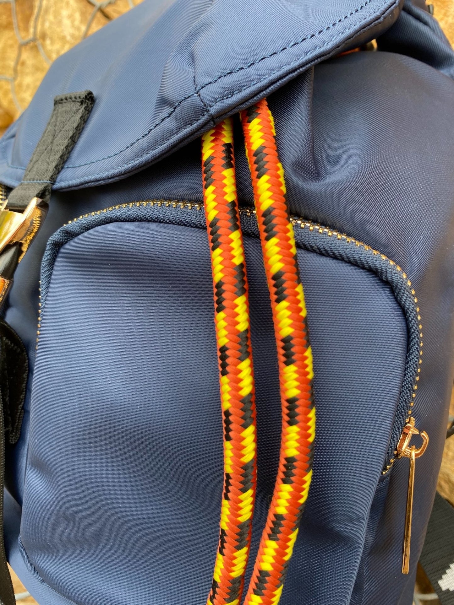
Question: How much length does the gold hardware at (x=412, y=456) have?
1. 6.3cm
2. 10.2cm
3. 3.9cm
4. 2.4cm
Answer: 1

Question: How far away from the viewer does the black strap loop at (x=52, y=148) sit?
1. 51.1cm
2. 29.9cm
Answer: 2

Question: Depth estimate for the gold hardware at (x=412, y=456), please.
1. 13.6cm
2. 46.8cm
3. 7.3cm
4. 25.2cm
Answer: 4

